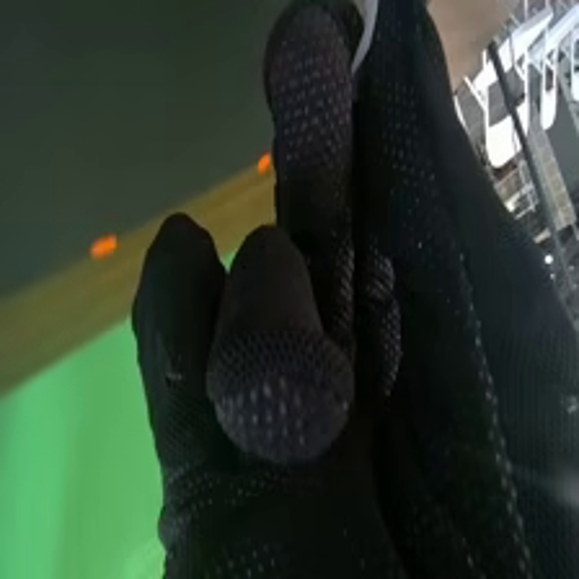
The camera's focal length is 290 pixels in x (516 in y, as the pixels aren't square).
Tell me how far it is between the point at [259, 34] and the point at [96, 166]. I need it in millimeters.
About 108 millimeters
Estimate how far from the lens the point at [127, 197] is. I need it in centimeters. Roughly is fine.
About 20 centimeters
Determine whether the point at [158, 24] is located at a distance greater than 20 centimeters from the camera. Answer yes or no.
No
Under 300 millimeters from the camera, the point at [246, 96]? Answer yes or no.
Yes
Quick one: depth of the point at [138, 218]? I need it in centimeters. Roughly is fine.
About 22 centimeters
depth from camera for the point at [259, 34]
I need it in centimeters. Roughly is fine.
About 18 centimeters
